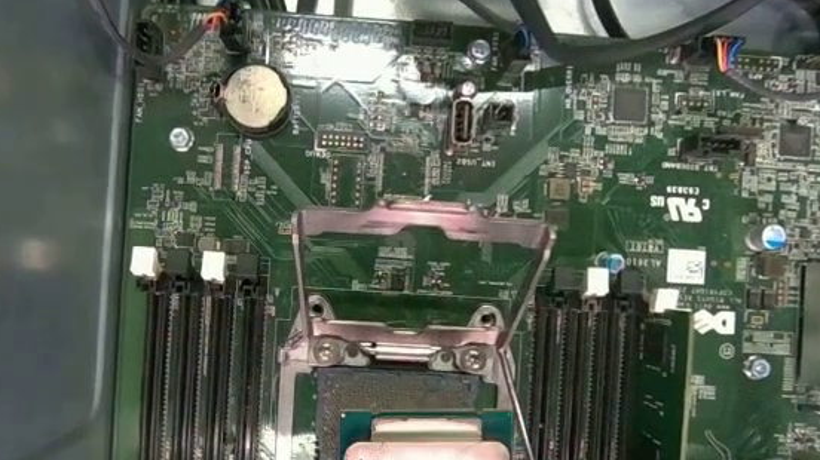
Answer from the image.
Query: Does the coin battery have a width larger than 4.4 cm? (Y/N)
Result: N
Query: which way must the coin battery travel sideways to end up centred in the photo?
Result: right
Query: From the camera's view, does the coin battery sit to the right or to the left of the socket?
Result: left
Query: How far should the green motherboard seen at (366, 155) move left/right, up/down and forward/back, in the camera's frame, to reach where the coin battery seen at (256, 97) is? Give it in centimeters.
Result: 3.4 cm to the left, 1.7 cm up and 0.8 cm back
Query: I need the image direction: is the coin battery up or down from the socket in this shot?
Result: up
